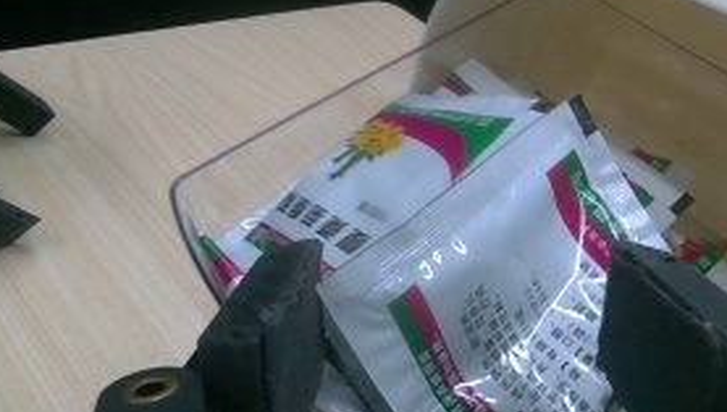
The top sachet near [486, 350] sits 117 millimeters from the camera.
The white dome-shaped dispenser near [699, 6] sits 127 millimeters from the camera.
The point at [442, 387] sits 110 millimeters from the camera.
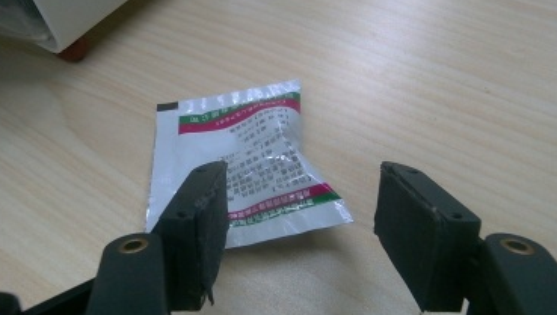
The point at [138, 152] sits 143 millimeters from the camera.
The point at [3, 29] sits 144 millimeters from the camera.
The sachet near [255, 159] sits 129 millimeters from the camera.
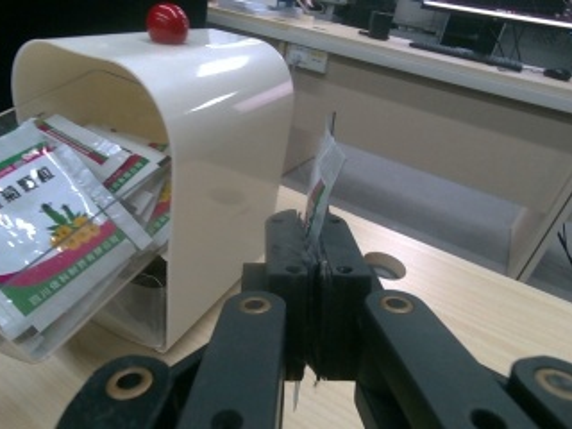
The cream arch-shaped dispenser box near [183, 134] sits 200 millimeters from the camera.
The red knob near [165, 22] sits 231 millimeters from the camera.
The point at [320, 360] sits 81 millimeters from the camera.
